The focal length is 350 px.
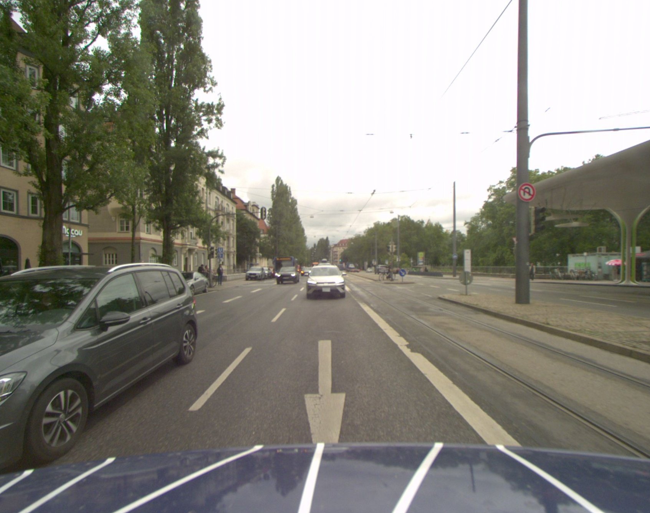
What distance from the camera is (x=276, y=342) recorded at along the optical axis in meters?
7.60

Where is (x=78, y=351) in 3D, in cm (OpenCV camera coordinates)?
(-232, 90, 323)

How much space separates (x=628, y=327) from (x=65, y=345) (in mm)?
10098

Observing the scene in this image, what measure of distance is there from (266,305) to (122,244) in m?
32.5

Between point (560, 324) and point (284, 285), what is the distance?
73.1 ft

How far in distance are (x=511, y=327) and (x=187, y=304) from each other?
7558 millimetres

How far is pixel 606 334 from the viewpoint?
23.5ft

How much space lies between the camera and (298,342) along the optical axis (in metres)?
7.51

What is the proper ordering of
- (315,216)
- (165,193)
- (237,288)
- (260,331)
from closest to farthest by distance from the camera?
1. (260,331)
2. (237,288)
3. (165,193)
4. (315,216)

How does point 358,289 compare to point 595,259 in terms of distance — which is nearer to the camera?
point 358,289

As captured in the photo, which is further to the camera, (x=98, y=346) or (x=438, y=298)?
(x=438, y=298)

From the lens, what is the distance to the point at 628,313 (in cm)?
1111

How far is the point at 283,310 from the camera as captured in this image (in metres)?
12.8

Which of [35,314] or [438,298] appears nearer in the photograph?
[35,314]

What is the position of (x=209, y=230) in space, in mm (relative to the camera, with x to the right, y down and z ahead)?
(-9031, -2024, 27244)

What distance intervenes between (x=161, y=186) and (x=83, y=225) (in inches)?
288

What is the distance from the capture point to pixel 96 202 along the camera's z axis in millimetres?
17113

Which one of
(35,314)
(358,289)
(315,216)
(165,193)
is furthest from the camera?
(315,216)

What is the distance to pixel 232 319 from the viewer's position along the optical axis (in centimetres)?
1130

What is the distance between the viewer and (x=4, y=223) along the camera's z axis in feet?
72.8

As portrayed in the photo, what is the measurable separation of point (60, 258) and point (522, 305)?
20397mm

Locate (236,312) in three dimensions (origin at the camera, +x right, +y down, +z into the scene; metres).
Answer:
(-3.27, 2.07, 12.69)

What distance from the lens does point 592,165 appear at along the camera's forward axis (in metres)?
17.4
